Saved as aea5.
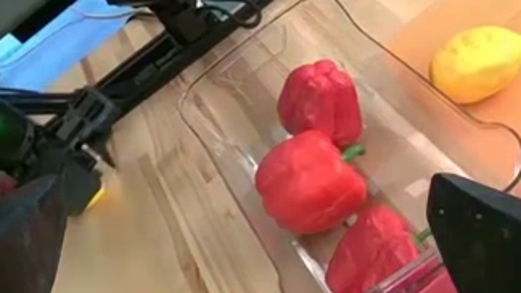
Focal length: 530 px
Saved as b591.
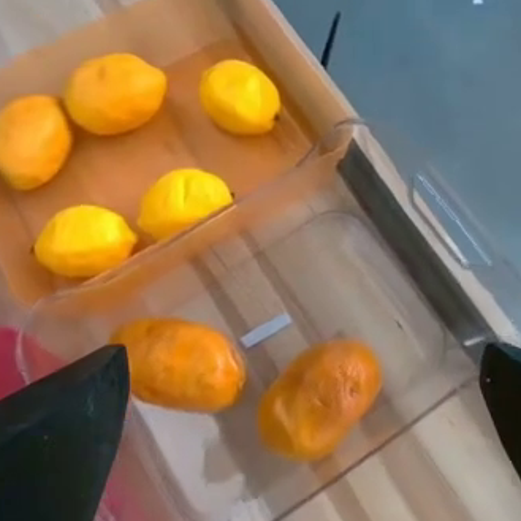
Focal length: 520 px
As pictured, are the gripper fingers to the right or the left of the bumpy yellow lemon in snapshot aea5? left
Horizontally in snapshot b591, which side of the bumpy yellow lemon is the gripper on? right
